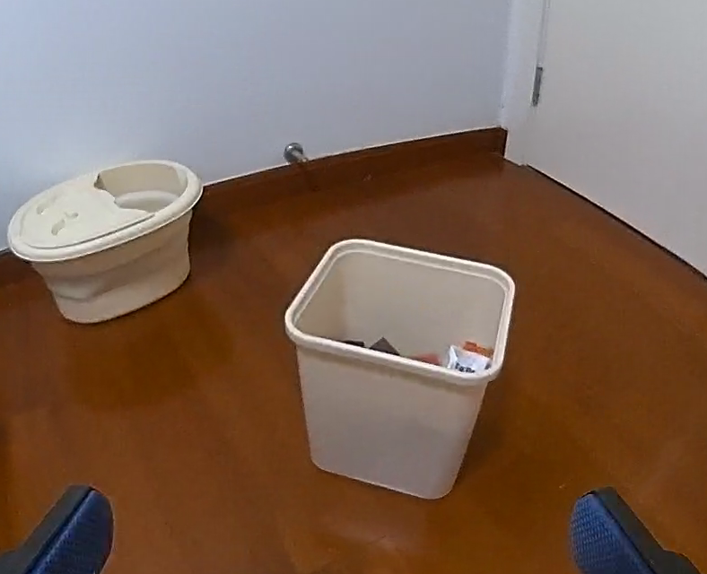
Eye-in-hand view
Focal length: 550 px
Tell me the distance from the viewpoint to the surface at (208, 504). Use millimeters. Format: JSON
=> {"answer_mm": 674}
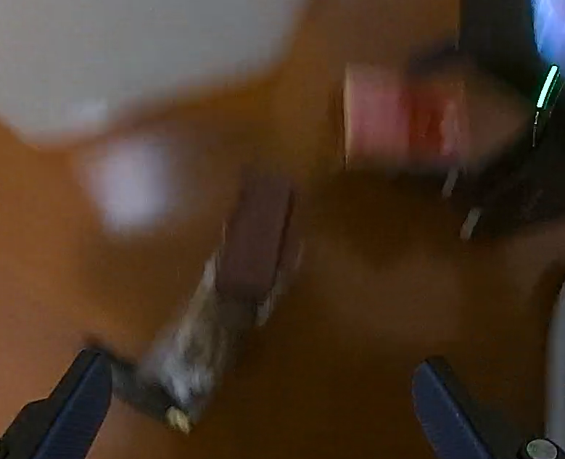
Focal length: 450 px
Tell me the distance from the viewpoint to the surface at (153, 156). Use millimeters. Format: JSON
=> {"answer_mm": 315}
